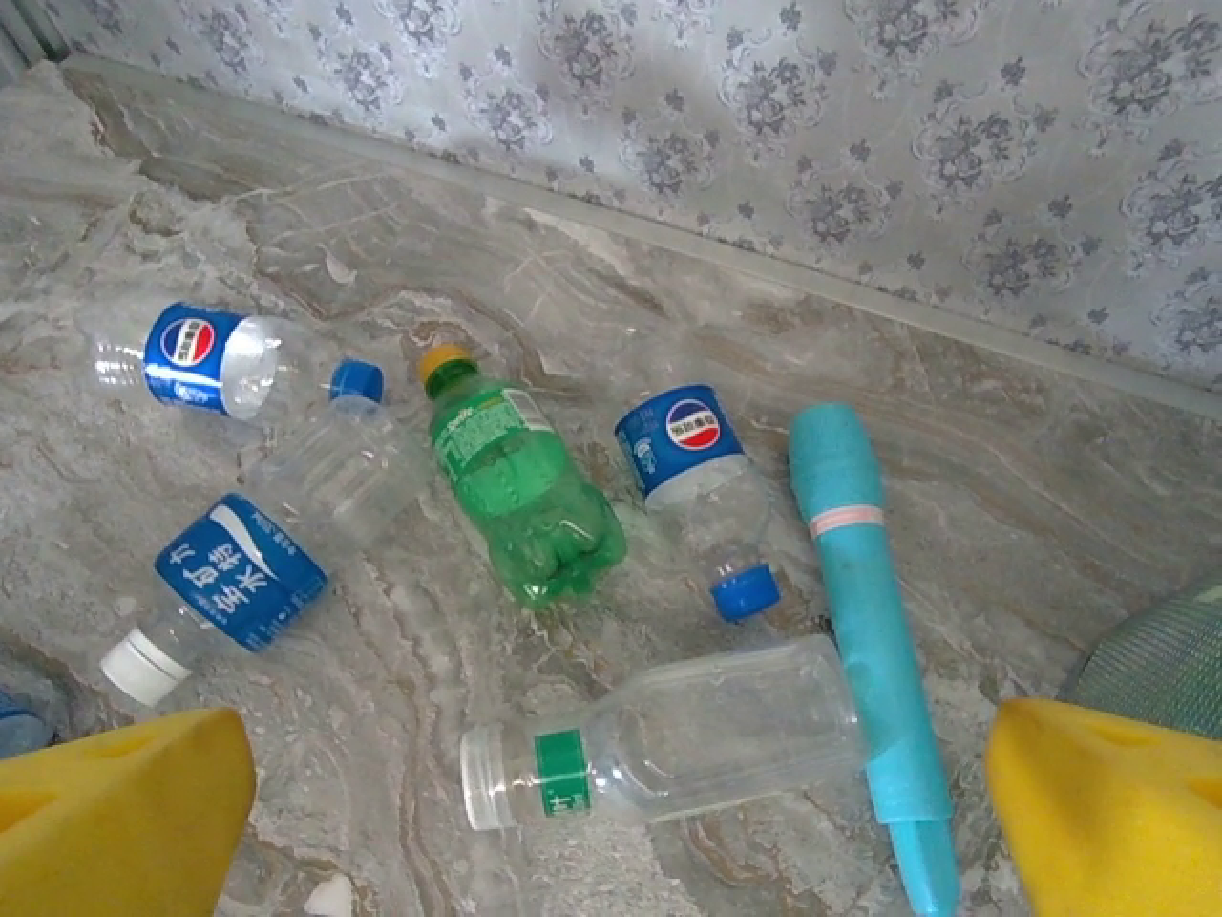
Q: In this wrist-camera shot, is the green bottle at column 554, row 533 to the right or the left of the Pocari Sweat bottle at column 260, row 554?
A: right
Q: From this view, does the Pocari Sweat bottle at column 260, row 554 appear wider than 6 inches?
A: no
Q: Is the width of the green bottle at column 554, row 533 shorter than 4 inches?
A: yes
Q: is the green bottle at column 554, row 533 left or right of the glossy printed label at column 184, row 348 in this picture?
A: right
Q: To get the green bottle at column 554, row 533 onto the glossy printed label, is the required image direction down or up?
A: up
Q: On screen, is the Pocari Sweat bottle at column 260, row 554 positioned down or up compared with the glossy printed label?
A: down
